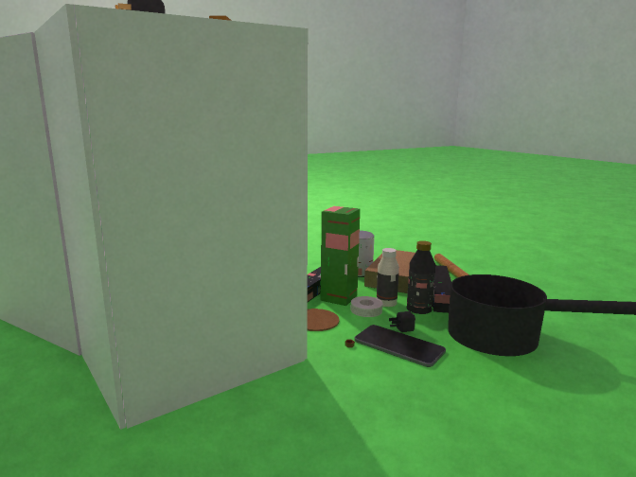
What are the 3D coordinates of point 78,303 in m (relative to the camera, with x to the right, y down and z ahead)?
(-0.406, 0.110, 0.770)

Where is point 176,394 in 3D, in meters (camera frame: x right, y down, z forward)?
(-0.211, 0.232, 0.685)

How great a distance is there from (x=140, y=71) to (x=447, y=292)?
762 mm

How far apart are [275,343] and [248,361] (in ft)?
0.183

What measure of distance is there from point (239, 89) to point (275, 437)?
0.482 meters

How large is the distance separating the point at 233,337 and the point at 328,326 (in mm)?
278

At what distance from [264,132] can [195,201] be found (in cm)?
14.4

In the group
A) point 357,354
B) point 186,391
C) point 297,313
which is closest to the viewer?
point 186,391

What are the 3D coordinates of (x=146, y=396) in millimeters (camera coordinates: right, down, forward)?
(-245, 225, 655)

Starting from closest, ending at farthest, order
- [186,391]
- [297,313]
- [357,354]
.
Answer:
[186,391] < [297,313] < [357,354]

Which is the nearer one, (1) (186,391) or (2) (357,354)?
(1) (186,391)

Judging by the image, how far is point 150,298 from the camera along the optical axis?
0.626m

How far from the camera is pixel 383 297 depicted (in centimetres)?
105.7

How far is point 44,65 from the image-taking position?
65.6cm

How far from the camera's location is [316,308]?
1048 millimetres

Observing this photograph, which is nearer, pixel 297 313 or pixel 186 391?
pixel 186 391

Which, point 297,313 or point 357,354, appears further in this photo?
point 357,354

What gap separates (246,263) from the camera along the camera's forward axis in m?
0.710

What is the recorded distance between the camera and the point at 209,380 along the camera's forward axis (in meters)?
0.716

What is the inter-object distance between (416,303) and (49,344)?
745 mm

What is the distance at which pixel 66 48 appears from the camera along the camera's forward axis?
1.723ft

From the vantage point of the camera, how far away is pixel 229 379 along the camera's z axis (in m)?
0.740

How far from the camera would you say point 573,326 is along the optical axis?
3.216 feet
